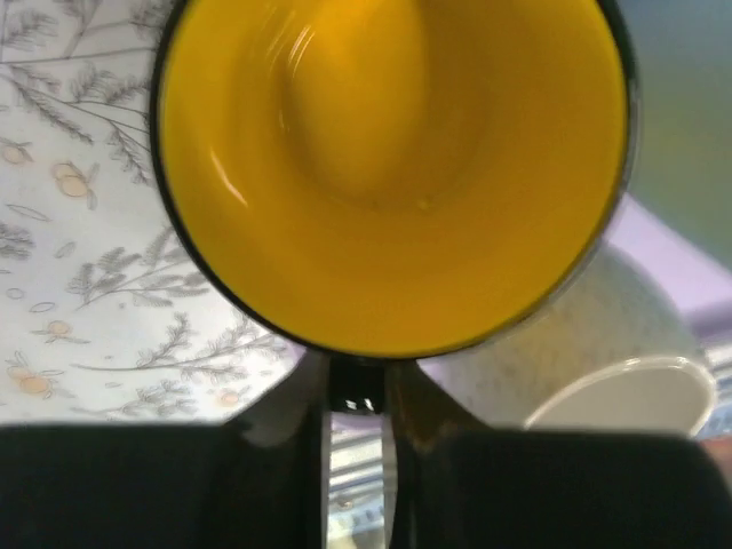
> Next, the distance between the point at column 707, row 279 and the point at column 518, row 348. Report lengths in meters. Roughly is fine. Digits only.
0.17
> the depth at the point at column 89, row 109 in meters? Roughly is fine. Digits only.
0.15
> Tell me whether the point at column 618, row 170 is closer to the camera than the point at column 707, row 279. (yes/no)
yes
> Kindly provide the distance between the point at column 259, row 251 and the point at column 73, row 323. Report lengths in meters. Roughly is fine. Digits only.
0.15
> How far is the point at column 259, row 251 from where the picture was taken in meters? Roughly is fine. Digits only.
0.10
> What's the camera's distance to the point at column 518, row 348 in meters? Roughly is fine. Digits only.
0.15
